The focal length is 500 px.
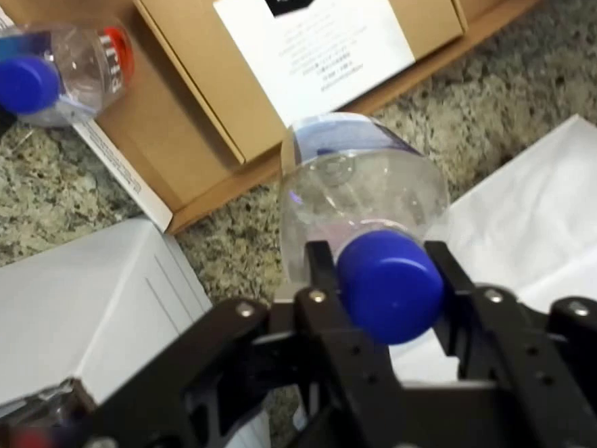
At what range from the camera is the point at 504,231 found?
1.334ft

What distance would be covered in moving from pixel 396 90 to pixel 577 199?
170 mm

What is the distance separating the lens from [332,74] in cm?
43.9

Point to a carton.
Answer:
(288, 54)

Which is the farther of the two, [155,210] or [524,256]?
[155,210]

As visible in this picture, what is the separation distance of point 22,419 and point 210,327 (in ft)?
1.894

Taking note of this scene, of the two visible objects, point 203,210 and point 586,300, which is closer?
point 586,300

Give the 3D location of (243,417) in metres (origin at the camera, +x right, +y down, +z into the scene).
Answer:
(-0.013, 0.046, 0.116)

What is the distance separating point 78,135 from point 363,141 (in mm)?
354

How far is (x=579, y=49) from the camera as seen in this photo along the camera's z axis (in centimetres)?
49.3

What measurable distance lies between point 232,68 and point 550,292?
30.3 cm

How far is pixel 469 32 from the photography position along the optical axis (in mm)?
449

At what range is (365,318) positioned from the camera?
144 millimetres

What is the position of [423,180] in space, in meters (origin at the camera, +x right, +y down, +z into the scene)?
(0.046, -0.016, 0.184)

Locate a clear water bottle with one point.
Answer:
[362, 189]

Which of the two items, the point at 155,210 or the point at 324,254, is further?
the point at 155,210

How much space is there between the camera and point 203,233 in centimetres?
51.5

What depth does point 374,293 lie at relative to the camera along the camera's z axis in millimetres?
141

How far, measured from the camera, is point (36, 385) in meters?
0.265
